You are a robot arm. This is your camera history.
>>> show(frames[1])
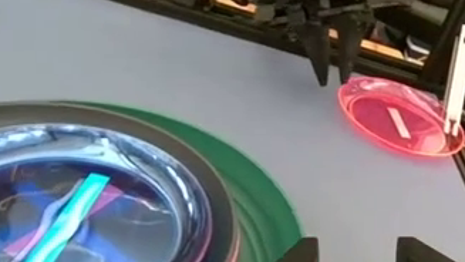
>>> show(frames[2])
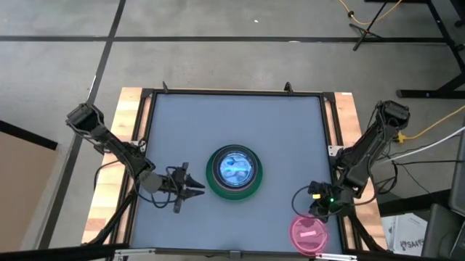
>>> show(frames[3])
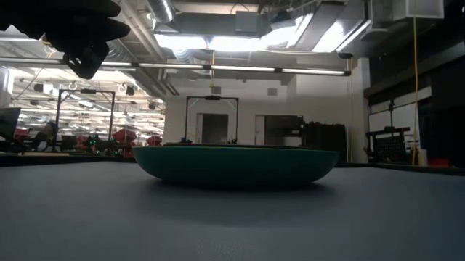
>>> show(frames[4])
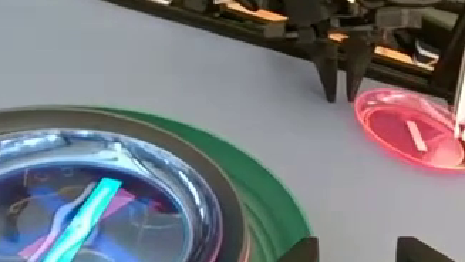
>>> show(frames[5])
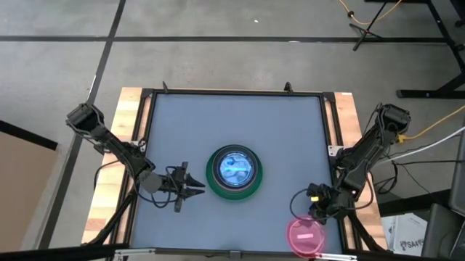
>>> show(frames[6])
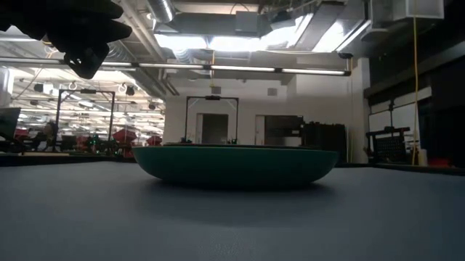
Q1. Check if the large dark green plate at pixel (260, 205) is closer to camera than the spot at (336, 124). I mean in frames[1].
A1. yep

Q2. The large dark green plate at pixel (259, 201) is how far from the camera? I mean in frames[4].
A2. Close to 31.2 centimetres.

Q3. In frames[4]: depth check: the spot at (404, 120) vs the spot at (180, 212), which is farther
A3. The spot at (404, 120) is the farther one.

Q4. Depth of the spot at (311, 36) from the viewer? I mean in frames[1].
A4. 52.9 centimetres, roughly.

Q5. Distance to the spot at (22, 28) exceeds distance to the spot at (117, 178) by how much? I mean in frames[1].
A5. by 21.8 centimetres

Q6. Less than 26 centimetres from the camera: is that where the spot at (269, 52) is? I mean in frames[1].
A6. nope

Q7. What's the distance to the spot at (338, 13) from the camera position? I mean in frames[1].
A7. 51.4 centimetres, roughly.

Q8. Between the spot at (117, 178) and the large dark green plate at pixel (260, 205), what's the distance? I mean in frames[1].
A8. It's about 9.2 centimetres.

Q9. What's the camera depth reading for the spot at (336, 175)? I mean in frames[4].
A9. Maybe 41.8 centimetres.

